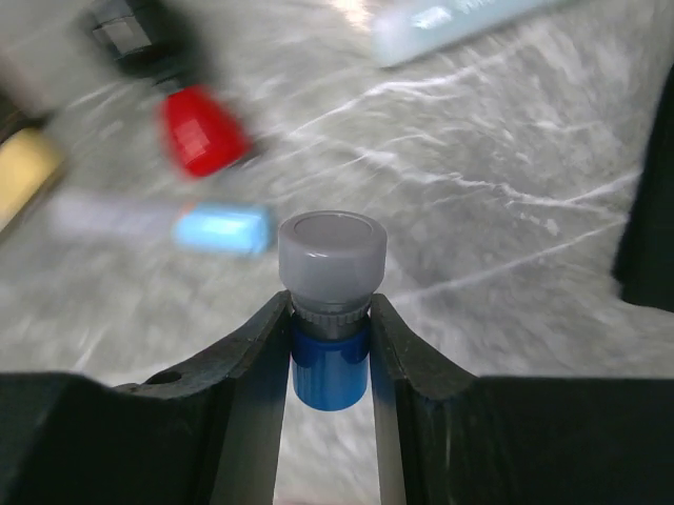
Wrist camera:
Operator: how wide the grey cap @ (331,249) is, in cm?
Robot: 3.1 centimetres
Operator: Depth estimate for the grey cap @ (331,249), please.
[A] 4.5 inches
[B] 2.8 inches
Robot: [A]
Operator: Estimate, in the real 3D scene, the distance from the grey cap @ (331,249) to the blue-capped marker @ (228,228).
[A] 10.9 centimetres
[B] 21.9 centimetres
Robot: [A]
